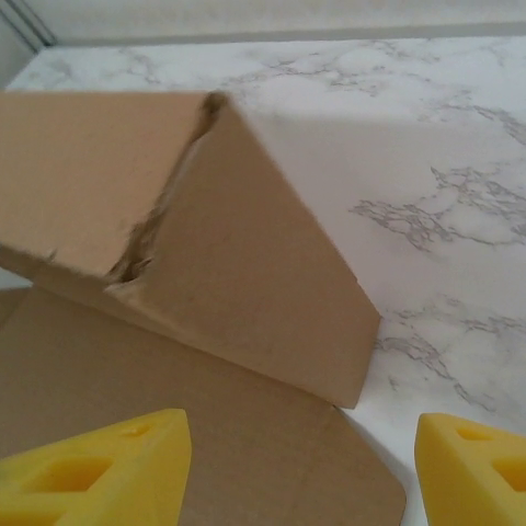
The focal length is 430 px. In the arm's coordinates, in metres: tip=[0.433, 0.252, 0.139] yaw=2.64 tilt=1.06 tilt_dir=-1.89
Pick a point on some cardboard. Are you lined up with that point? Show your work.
Cardboard: pixel (150, 194)
Spot straight below the gripper: (390, 496)
Gap right in the picture ≈ -0.019 m
Gap up in the picture ≈ 0.039 m
Picture right, in the arm's axes = (cos(yaw), sin(yaw)) = (cos(2.64), sin(2.64)) = (-0.877, 0.481)
Picture up, in the arm's axes = (-sin(yaw), cos(yaw)) = (-0.481, -0.877)
Move = gap right × picture right + gap up × picture up = -0.019 × (-0.877, 0.481) + 0.039 × (-0.481, -0.877) = (-0.002, -0.043) m
New position = tip + move = (0.433, 0.252) + (-0.002, -0.043) = (0.431, 0.209) m
Distance to move = √((-0.002)² + (-0.043)²) = 0.043 m
Lined up (within 0.02 m)? 0.043 ≥ 0.02, so no
